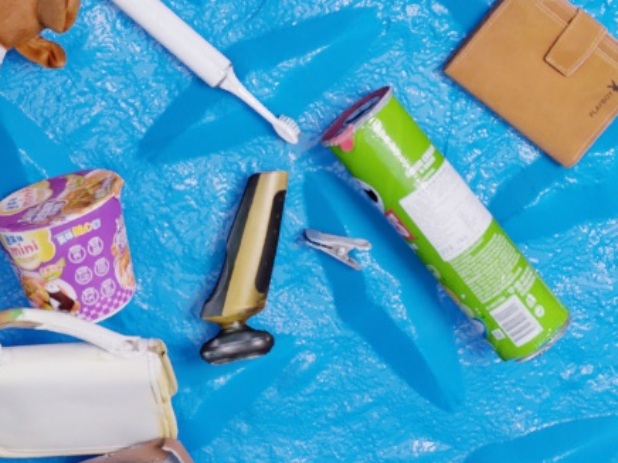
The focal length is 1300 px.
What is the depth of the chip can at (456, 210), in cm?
103.7
